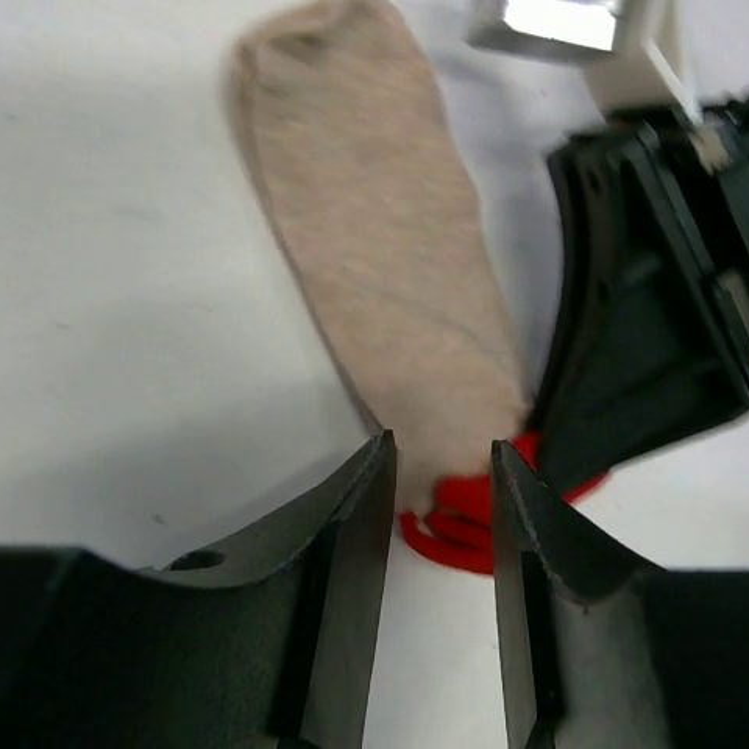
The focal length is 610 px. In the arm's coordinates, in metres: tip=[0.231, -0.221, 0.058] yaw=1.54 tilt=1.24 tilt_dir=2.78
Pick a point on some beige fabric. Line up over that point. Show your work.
Beige fabric: pixel (369, 198)
Where the gripper would land: (334, 463)
Error right in the picture ≈ 0.002 m
Error up in the picture ≈ 0.085 m
Picture right, in the arm's axes = (cos(yaw), sin(yaw)) = (cos(1.54), sin(1.54)) = (0.031, 1.000)
Picture up, in the arm's axes = (-sin(yaw), cos(yaw)) = (-1.000, 0.031)
Move = error right × picture right + error up × picture up = 0.002 × (0.031, 1.000) + 0.085 × (-1.000, 0.031) = (-0.085, 0.005) m
Goal = tip + move = (0.231, -0.221) + (-0.085, 0.005) = (0.146, -0.216) m
Distance to move = √((-0.085)² + 0.005²) = 0.085 m
Lined up before moving (within 0.02 m)? 0.085 ≥ 0.02, so no
